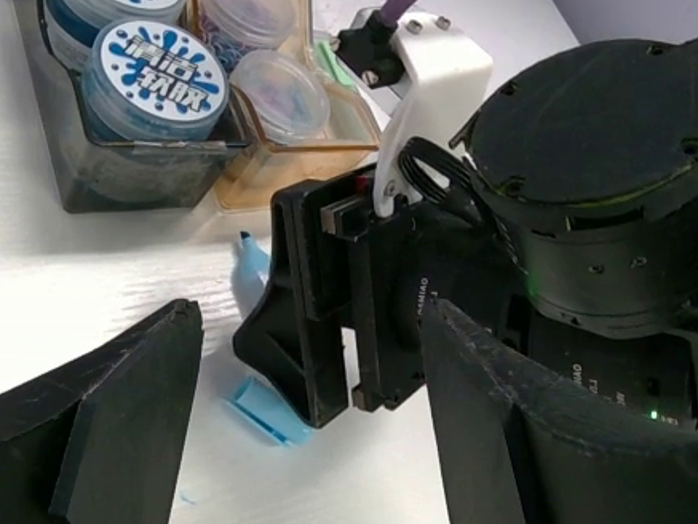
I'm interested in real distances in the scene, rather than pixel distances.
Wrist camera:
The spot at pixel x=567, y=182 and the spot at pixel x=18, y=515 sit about 12 centimeters from each other.
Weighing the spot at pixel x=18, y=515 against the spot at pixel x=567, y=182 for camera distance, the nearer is the spot at pixel x=18, y=515.
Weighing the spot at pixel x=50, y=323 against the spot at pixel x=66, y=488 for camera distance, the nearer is the spot at pixel x=66, y=488.
